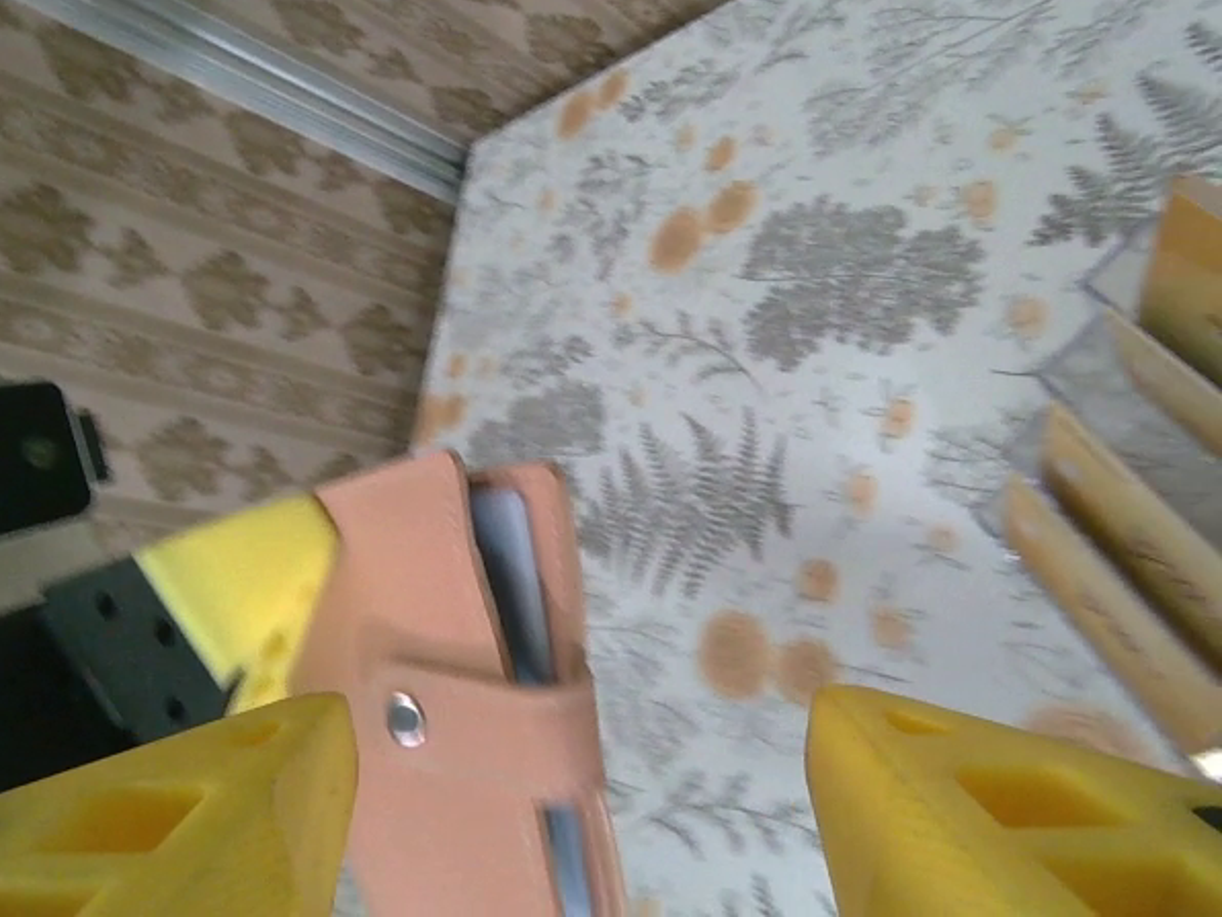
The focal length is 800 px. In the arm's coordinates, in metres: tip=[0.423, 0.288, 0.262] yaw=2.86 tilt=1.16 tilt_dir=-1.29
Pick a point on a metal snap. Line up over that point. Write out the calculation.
Metal snap: at (404, 710)
Where the gripper would land: (1220, 764)
Error right in the image ≈ -0.079 m
Error up in the image ≈ 0.010 m
Image right, in the arm's axes = (cos(yaw), sin(yaw)) = (cos(2.86), sin(2.86)) = (-0.961, 0.278)
Image up, in the arm's axes = (-sin(yaw), cos(yaw)) = (-0.278, -0.961)
Move = error right × image right + error up × image up = -0.079 × (-0.961, 0.278) + 0.010 × (-0.278, -0.961) = (0.073, -0.032) m
Goal = tip + move = (0.423, 0.288) + (0.073, -0.032) = (0.496, 0.256) m
Length of the move = √(0.073² + (-0.032)²) = 0.080 m
Already lined up (within 0.02 m)? 0.080 ≥ 0.02, so no
